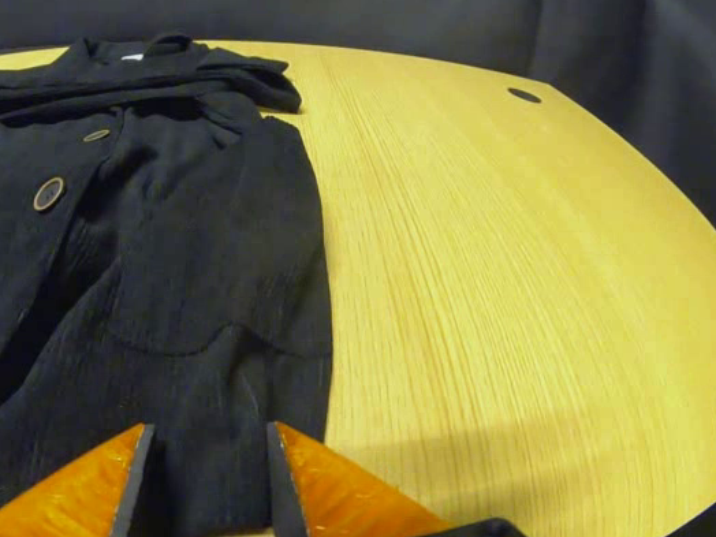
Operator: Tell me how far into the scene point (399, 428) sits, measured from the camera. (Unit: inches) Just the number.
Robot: 6.6
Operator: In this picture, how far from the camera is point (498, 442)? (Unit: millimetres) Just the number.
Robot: 172
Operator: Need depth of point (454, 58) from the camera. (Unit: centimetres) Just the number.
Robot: 76.2
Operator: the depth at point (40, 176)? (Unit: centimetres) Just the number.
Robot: 20.4
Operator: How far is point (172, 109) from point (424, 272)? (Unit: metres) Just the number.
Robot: 0.247
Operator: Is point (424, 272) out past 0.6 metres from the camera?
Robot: no
